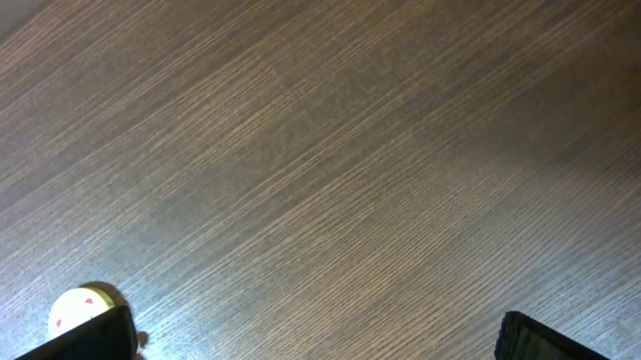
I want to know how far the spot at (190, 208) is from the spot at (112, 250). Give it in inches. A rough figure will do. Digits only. 3
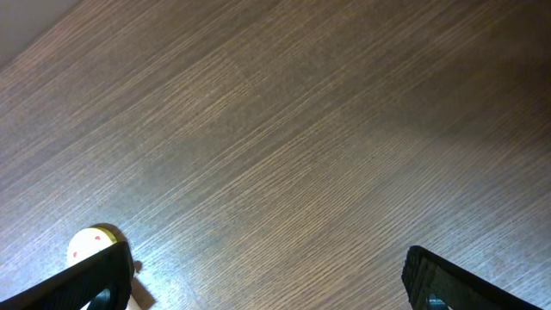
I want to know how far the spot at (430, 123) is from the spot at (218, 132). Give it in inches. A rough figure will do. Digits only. 8
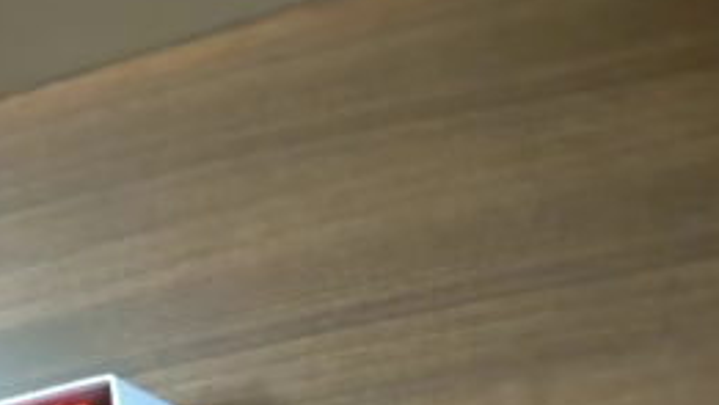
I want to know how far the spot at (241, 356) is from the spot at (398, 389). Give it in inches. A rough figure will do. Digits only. 4
